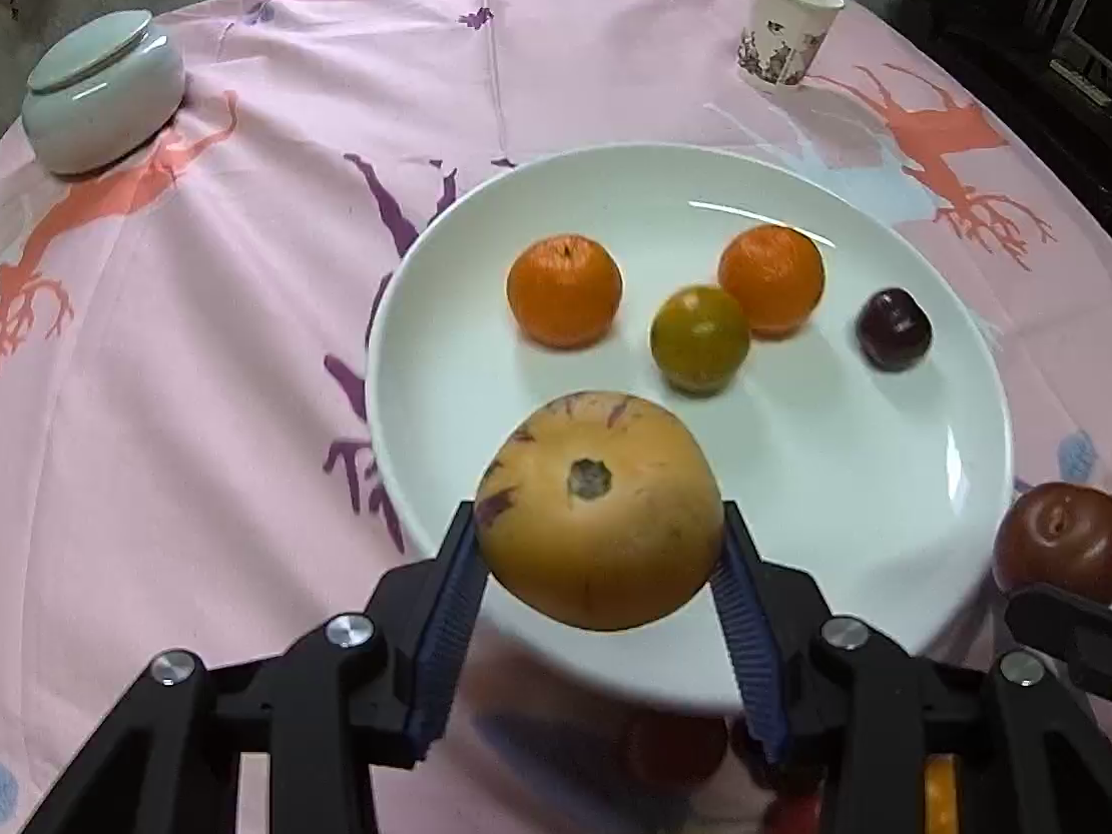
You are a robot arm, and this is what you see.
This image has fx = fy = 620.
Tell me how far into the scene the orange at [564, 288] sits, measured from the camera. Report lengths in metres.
0.227 m
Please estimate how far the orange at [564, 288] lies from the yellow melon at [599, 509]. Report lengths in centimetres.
13.7 cm
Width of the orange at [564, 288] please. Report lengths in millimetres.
44 mm
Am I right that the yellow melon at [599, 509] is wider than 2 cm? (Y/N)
Y
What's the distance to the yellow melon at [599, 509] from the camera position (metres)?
0.100 m
